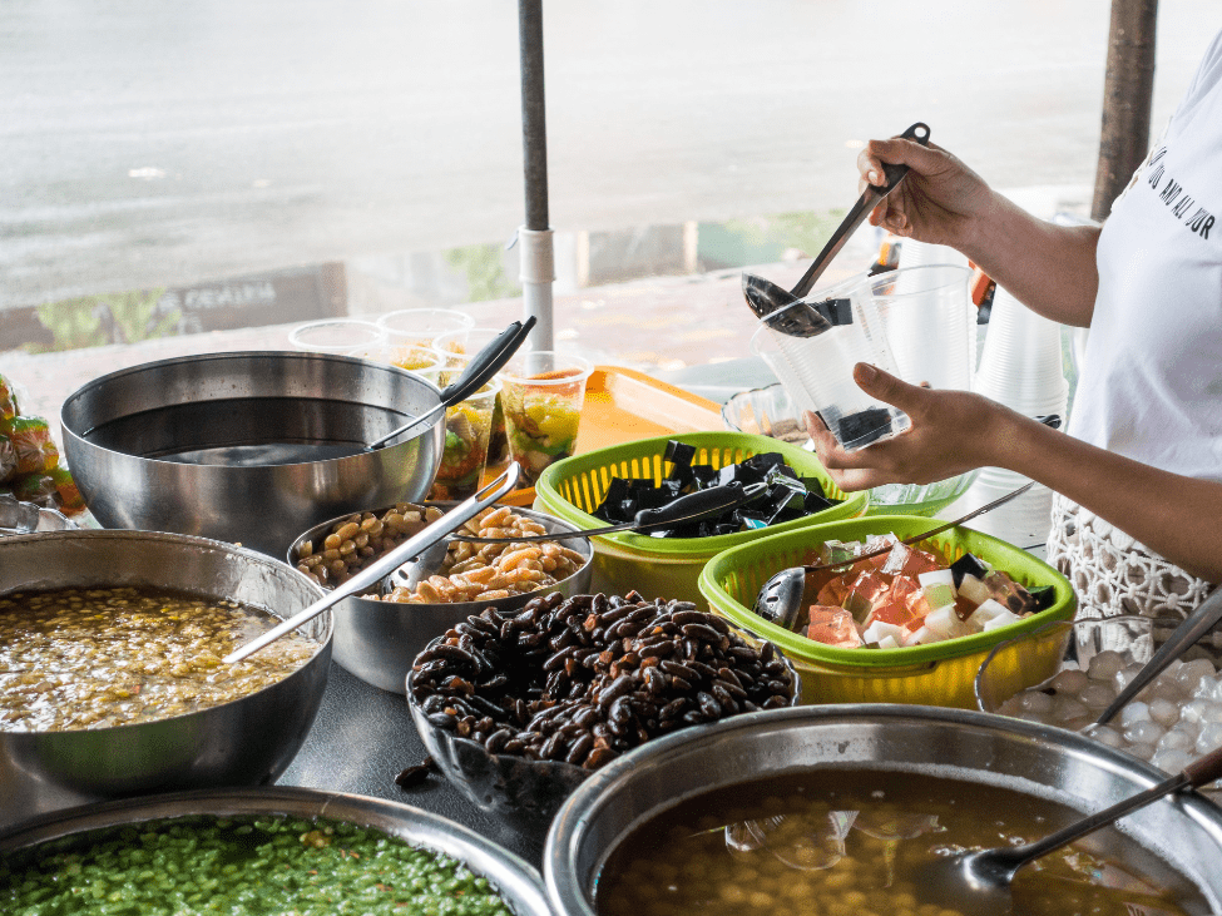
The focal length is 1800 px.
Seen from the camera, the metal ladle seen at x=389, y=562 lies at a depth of 107.4 cm.
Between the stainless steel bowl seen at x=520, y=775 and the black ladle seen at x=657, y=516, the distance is 33.0 cm.
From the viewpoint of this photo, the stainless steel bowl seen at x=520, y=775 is 95.3 cm away.
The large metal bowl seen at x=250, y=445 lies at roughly 136.8 cm from the camera.
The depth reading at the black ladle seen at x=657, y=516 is 124.6 cm.
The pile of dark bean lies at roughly 102.5 cm from the camera.
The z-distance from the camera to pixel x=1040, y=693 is 104.4 cm.
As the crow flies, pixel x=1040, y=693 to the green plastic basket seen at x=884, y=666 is 9.1 cm.
